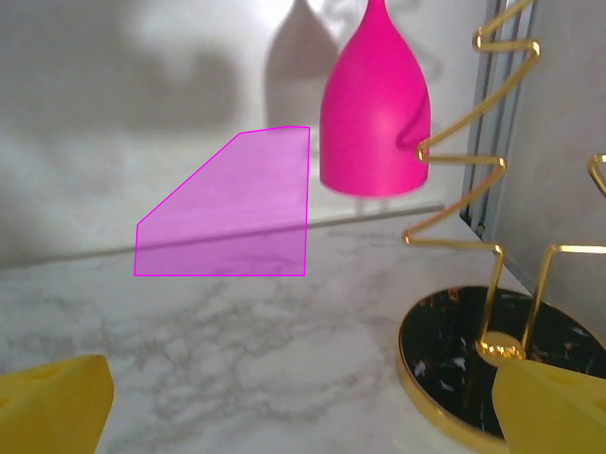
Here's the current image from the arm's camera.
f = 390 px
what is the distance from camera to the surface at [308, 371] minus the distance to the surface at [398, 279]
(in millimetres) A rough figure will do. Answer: -90 millimetres.
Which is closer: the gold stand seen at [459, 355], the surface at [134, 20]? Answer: The gold stand seen at [459, 355].
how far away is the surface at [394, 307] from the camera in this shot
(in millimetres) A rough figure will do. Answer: 380 millimetres.
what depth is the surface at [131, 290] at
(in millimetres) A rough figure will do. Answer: 431 millimetres.
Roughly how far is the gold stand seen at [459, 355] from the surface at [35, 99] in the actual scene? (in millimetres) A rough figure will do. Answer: 473 millimetres.
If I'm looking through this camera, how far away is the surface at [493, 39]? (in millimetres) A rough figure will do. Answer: 424 millimetres.
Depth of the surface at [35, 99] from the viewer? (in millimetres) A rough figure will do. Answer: 400 millimetres.
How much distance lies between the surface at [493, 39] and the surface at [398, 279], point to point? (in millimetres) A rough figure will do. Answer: 283 millimetres.
